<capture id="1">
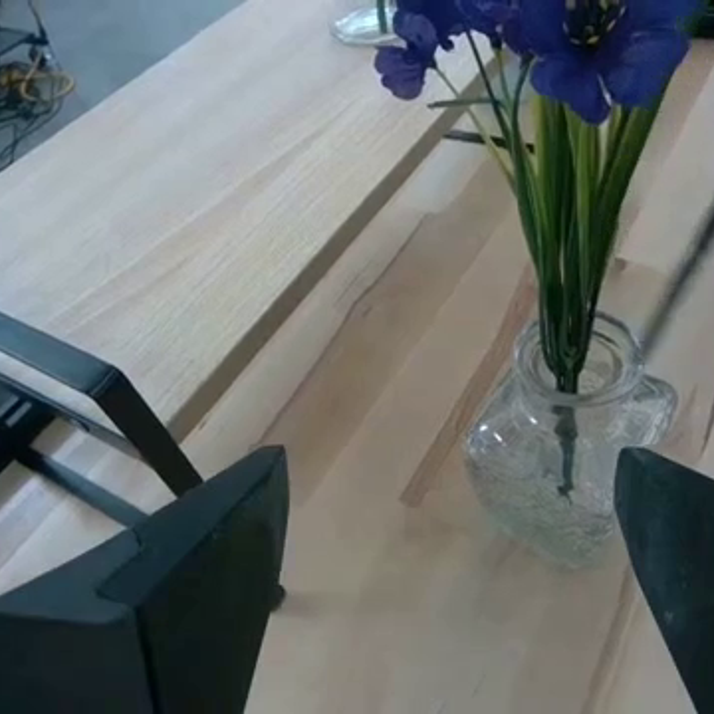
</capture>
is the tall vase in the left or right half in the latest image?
right
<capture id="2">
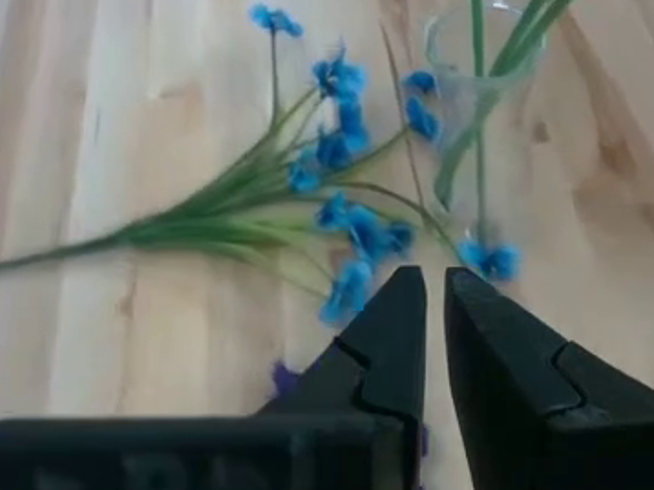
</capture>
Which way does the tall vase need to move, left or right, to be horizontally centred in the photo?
left
